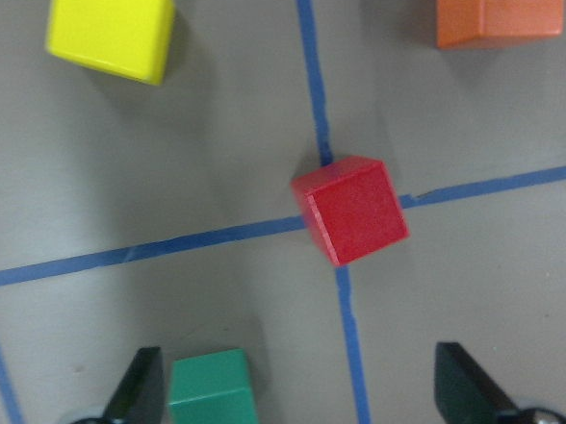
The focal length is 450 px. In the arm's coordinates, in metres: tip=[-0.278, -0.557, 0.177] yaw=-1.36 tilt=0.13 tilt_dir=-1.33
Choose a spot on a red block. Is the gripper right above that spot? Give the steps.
Red block: at (348, 202)
Going straight down, the gripper lands at: (248, 245)
Offset right in the image ≈ 0.058 m
Offset up in the image ≈ 0.039 m
Image right, in the arm's axes = (cos(yaw), sin(yaw)) = (cos(-1.36), sin(-1.36)) = (0.209, -0.978)
Image up, in the arm's axes = (-sin(yaw), cos(yaw)) = (0.978, 0.209)
Move = offset right * image right + offset up * image up = 0.058 * (0.209, -0.978) + 0.039 * (0.978, 0.209) = (0.050, -0.049) m
Goal = tip + move = (-0.278, -0.557) + (0.050, -0.049) = (-0.228, -0.606) m
Length of the move = sqrt(0.050^2 + (-0.049)^2) = 0.070 m
Lined up (within 0.02 m)? 0.070 >= 0.02, so no
